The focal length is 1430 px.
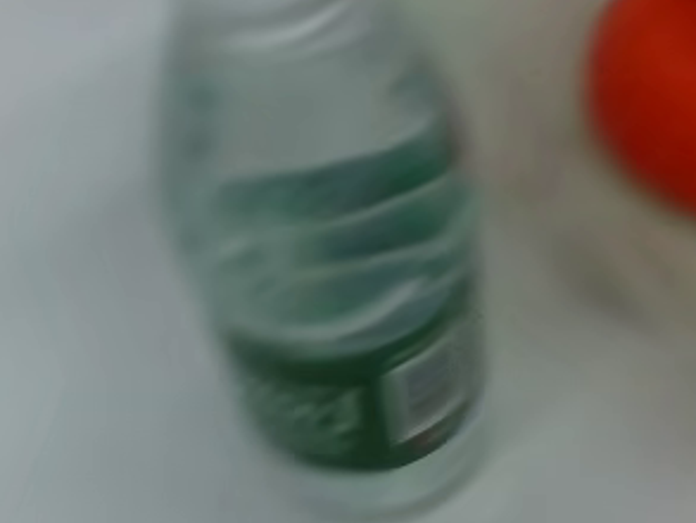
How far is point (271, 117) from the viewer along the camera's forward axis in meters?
0.23

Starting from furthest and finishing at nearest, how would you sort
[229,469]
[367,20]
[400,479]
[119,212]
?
1. [119,212]
2. [229,469]
3. [400,479]
4. [367,20]

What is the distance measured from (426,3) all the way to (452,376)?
11.2cm

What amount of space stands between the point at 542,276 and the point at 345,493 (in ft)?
0.29

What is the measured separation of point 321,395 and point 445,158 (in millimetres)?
57

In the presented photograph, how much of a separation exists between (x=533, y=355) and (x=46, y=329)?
5.10 inches

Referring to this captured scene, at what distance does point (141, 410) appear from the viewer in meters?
0.37

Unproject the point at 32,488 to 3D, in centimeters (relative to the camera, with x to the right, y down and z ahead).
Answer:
(-8.0, 5.7, 35.6)

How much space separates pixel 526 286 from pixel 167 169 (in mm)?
145

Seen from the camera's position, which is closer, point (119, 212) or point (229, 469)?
point (229, 469)

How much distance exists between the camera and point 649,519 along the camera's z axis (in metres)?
0.33

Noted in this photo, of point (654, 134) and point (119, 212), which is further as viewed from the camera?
point (119, 212)

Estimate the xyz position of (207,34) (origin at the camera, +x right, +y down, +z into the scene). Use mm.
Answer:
(-22, -35, 223)

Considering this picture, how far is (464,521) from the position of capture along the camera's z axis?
339 millimetres

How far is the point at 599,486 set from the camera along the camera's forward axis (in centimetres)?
34.0

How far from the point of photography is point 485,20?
1.260 feet

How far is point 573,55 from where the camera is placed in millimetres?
398

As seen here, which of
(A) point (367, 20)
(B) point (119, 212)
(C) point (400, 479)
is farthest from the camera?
(B) point (119, 212)

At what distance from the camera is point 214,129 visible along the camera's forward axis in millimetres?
238

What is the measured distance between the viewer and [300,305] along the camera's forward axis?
262 mm

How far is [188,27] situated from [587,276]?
0.18 m

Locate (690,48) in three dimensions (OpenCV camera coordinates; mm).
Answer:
(80, -49, 350)
